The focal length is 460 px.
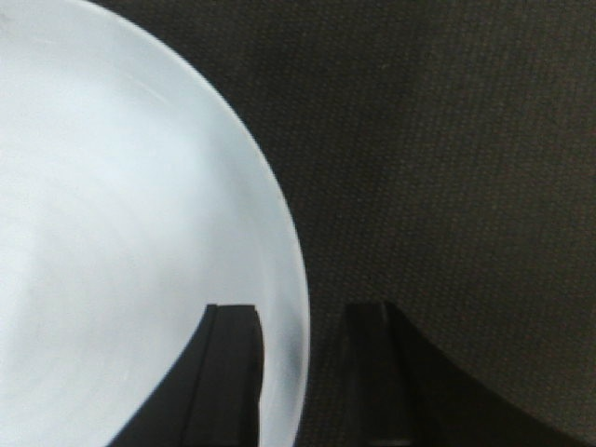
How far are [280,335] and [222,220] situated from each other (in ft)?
0.119

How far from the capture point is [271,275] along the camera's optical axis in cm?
12.8

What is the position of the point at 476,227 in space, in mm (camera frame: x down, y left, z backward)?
(7, -61, -157)

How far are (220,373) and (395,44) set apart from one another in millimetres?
117

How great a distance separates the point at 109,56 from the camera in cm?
12.2

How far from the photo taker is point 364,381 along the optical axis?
0.266ft

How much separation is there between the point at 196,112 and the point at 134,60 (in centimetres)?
2.0

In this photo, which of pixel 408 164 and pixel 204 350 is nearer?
pixel 204 350

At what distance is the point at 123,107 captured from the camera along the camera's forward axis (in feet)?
0.424

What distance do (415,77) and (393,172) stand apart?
0.032 metres

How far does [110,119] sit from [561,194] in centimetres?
14.1

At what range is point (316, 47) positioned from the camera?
15.3 centimetres

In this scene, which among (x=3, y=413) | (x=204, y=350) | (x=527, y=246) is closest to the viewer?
(x=204, y=350)

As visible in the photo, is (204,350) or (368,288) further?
(368,288)

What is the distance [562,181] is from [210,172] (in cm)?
11.1

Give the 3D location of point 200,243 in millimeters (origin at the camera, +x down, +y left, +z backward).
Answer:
(11, 28, -135)

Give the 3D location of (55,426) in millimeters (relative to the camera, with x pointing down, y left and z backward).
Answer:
(65, 71, -136)

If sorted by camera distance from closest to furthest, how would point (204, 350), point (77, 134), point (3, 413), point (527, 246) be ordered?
point (204, 350) < point (77, 134) < point (527, 246) < point (3, 413)

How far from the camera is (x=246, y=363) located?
0.084 m

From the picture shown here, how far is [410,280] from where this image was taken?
0.147 meters

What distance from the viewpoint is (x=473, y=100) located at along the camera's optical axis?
15.4 centimetres

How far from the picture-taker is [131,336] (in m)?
0.138
